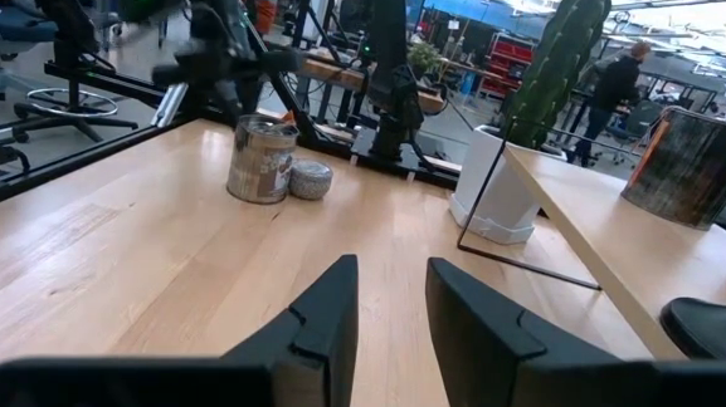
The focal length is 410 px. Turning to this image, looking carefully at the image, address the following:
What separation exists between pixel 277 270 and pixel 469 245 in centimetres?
28.1

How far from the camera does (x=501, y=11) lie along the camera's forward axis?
3705 mm

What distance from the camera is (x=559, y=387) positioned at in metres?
0.05

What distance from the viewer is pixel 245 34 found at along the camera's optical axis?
47.9 cm

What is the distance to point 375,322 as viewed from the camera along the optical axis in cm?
35.6

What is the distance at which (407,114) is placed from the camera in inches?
27.73

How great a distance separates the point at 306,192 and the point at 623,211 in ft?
1.16

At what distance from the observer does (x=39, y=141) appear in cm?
206.0

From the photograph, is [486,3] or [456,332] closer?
[456,332]

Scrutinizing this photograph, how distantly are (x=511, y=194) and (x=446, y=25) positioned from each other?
3.66 metres

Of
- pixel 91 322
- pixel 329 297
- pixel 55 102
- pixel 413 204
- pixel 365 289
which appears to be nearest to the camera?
pixel 329 297

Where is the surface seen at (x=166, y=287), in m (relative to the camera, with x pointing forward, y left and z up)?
(0.324, 0.157, -0.067)

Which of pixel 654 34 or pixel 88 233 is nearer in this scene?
pixel 88 233

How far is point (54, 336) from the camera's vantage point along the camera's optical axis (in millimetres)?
255

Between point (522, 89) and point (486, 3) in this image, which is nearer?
point (522, 89)

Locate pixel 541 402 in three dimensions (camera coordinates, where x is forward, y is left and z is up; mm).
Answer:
(53, -23, -26)

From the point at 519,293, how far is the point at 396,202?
0.731 feet

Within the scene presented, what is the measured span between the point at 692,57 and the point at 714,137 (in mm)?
4478

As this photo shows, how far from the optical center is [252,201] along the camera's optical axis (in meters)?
0.49

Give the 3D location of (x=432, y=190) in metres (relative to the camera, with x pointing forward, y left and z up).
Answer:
(0.721, -0.121, 0.023)

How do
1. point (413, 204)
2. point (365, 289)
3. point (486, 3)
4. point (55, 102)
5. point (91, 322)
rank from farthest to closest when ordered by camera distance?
point (486, 3) > point (55, 102) > point (413, 204) > point (365, 289) > point (91, 322)

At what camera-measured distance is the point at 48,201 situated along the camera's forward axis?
0.39 metres

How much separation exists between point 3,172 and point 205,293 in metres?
0.25
